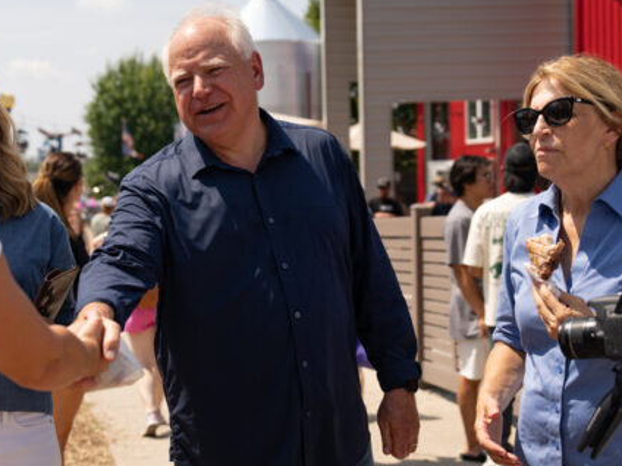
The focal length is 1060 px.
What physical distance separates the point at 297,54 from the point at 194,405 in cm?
1987

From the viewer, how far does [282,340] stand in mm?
3159

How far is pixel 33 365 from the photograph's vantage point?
216 cm

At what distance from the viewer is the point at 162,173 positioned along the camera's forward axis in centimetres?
328

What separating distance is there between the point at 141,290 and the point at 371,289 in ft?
2.72

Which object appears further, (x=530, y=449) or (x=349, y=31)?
(x=349, y=31)

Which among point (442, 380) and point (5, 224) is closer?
point (5, 224)

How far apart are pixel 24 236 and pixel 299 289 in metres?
1.06

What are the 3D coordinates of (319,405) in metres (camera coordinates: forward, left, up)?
(3.19, -0.02, -0.52)

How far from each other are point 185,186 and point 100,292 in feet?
1.66

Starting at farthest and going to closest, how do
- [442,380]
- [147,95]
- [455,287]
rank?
[147,95]
[442,380]
[455,287]

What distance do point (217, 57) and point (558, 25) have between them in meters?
13.4

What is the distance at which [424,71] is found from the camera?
1528 cm

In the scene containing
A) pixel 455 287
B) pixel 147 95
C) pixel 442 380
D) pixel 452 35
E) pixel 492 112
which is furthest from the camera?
pixel 147 95

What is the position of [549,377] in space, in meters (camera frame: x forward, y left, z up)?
(3.30, -0.72, -0.44)

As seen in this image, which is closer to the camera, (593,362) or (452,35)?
(593,362)

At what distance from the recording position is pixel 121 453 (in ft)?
26.7

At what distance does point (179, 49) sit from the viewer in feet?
11.0

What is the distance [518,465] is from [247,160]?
1290 millimetres

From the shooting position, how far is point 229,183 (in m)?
3.26

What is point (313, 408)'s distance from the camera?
318 cm

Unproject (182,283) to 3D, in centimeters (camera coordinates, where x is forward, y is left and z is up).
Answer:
(316, 39, -15)

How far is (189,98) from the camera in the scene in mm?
3326
